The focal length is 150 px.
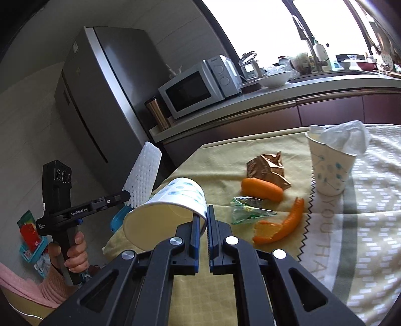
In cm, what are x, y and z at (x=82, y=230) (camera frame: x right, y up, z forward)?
(-117.6, -56.0, 111.2)

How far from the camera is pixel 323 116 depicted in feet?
1.460

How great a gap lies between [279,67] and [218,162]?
0.880 meters

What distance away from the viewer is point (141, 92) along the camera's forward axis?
0.829 metres

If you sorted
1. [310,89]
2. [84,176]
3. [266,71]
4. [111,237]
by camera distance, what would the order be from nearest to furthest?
[111,237] < [310,89] < [266,71] < [84,176]

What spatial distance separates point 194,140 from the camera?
2.520ft

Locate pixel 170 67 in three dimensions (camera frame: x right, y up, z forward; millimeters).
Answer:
(-258, 892, 1051)

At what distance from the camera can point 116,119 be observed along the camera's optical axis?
2.458ft

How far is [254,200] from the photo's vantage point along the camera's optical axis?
8.20 inches

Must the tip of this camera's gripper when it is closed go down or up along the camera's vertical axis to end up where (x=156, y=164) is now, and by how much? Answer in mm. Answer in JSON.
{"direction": "up", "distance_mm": 53}

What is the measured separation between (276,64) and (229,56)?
0.360m

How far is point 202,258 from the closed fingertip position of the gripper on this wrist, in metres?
0.098

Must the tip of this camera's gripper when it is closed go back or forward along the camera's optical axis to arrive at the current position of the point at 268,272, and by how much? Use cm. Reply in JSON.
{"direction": "back", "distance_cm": 7.0}

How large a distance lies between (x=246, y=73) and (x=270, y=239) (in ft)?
3.553

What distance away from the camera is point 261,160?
260mm

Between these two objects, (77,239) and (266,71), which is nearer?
(77,239)

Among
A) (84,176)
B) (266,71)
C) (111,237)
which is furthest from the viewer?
(84,176)

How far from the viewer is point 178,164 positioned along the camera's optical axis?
0.914 meters

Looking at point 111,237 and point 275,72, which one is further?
point 275,72

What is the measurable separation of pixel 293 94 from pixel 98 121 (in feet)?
3.630

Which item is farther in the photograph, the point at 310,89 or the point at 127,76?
the point at 127,76

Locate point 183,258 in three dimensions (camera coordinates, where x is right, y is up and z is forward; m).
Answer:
(-0.009, -0.043, 0.069)

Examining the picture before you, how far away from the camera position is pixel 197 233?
0.292 feet

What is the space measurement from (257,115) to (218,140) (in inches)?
8.76

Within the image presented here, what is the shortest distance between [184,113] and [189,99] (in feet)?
0.341

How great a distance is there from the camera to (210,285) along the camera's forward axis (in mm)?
149

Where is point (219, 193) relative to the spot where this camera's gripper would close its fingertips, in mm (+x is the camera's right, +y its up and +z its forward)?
(33, -2, 159)
